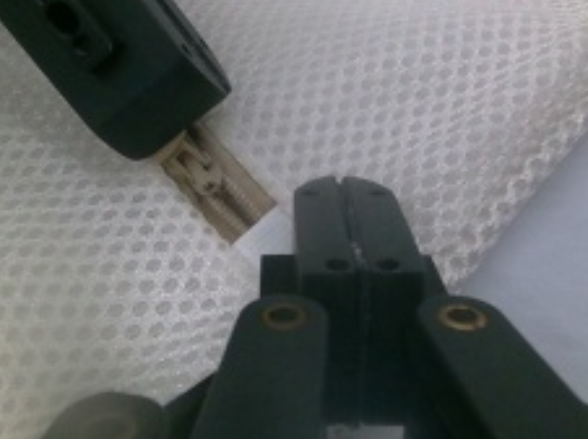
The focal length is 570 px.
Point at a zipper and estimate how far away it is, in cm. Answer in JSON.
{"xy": [204, 170], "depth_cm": 10.0}
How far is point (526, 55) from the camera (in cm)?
10.5
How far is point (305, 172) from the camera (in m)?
0.10
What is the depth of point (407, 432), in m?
0.07
